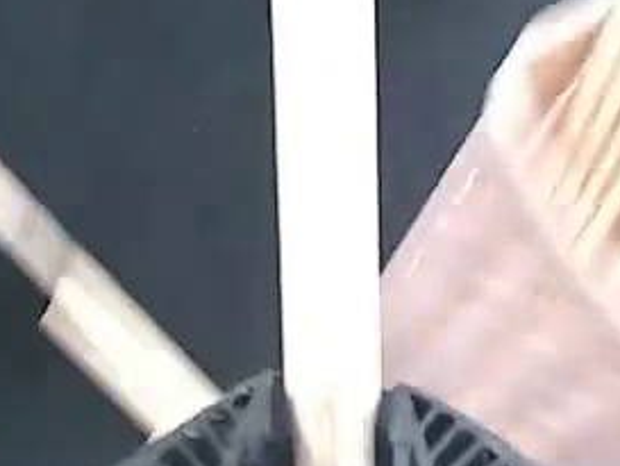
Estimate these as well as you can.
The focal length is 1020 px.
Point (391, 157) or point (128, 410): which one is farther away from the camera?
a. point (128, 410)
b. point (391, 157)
b.
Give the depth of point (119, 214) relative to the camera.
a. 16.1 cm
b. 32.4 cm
b.
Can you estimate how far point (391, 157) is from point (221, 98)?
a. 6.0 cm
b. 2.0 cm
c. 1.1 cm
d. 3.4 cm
a.
